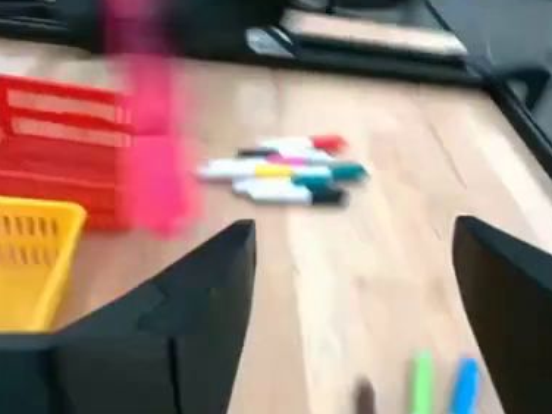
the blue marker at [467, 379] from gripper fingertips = 25.0 cm.
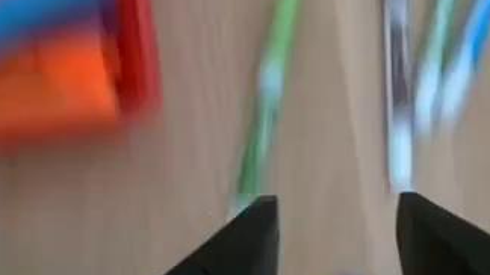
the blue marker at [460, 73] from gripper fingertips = 13.9 cm.
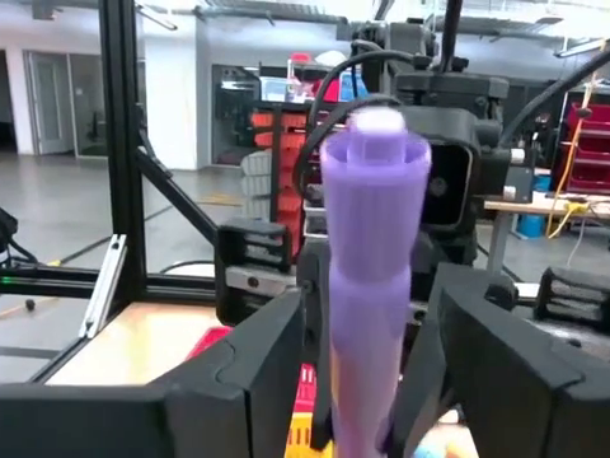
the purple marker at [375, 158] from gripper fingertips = 5.1 cm.
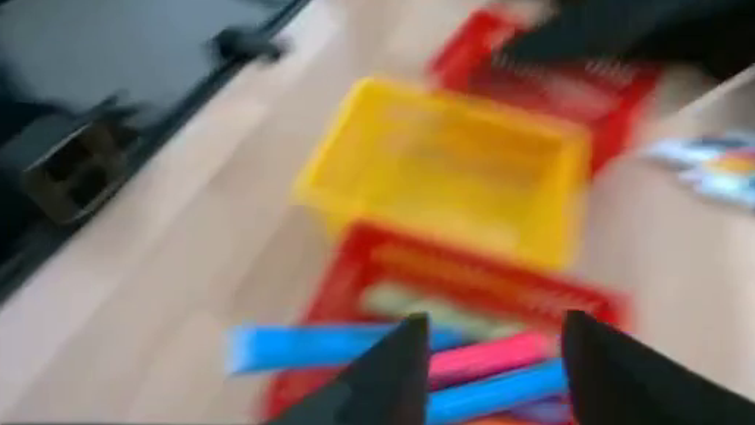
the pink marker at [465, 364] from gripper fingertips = 9.3 cm.
